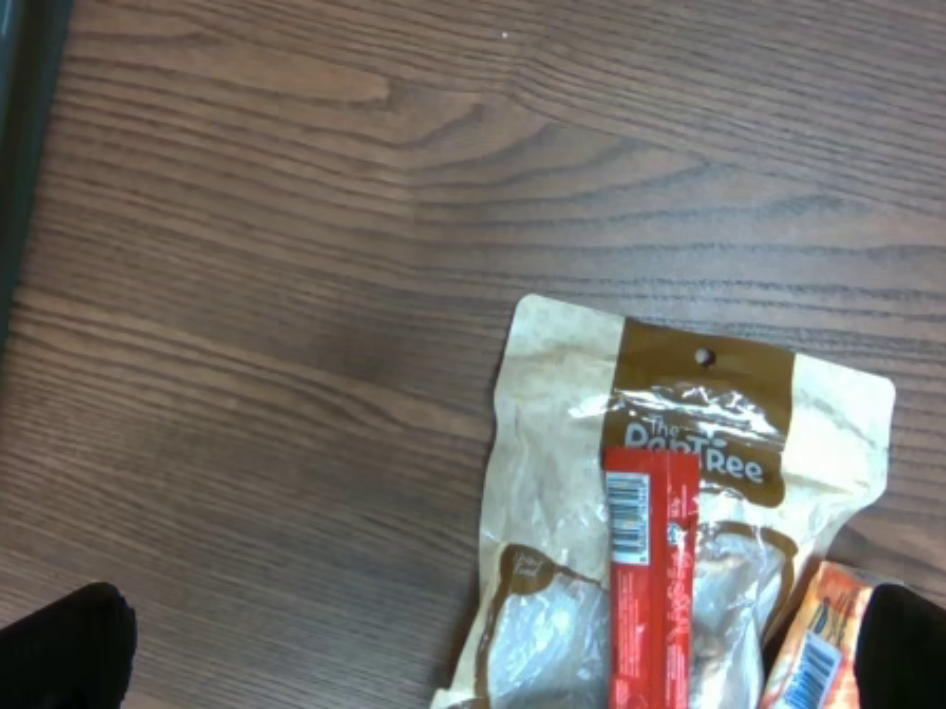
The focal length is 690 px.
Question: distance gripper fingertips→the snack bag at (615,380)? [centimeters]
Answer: about 18.1 cm

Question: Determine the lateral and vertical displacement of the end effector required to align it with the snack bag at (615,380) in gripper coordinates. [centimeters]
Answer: right: 5.1 cm / down: 4.4 cm

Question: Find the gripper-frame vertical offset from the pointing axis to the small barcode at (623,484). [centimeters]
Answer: down: 7.1 cm

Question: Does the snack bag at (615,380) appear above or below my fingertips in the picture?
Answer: above

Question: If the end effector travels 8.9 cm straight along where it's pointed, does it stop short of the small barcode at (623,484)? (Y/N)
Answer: Y

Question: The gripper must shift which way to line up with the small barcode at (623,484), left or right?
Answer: right

